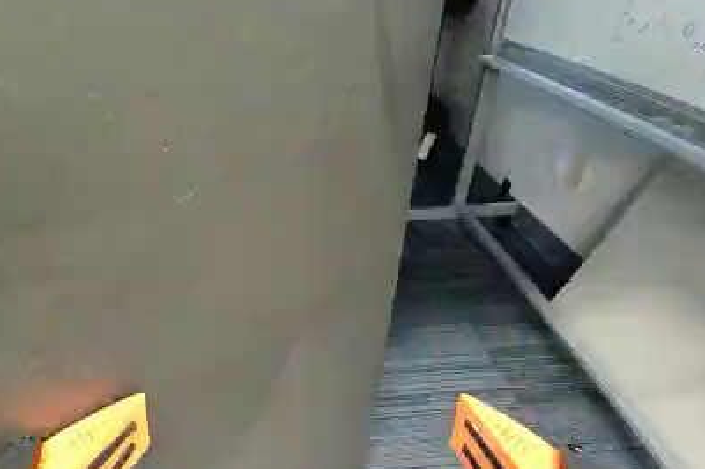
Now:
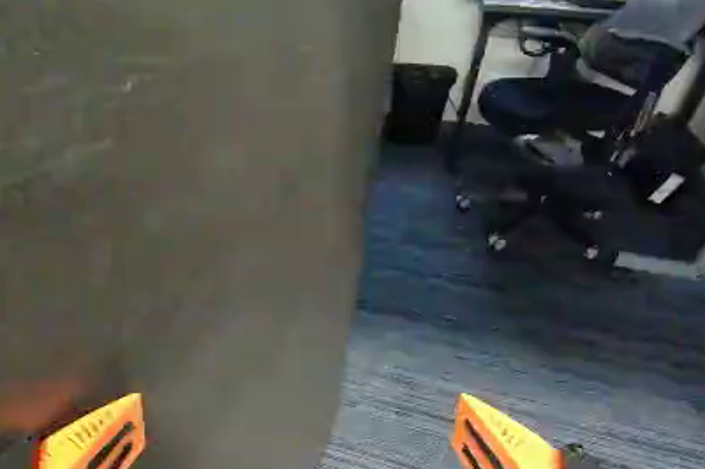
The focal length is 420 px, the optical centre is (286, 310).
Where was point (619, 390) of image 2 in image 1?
[414, 330]
